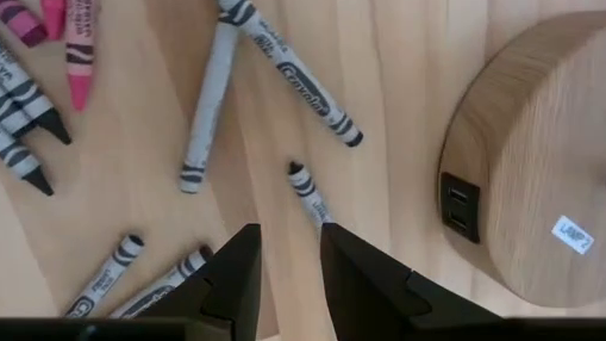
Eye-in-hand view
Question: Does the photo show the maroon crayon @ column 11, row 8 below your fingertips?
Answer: No

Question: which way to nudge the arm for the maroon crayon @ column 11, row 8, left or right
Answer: Left

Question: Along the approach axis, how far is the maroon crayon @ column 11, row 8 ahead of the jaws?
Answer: About 0.04 meters

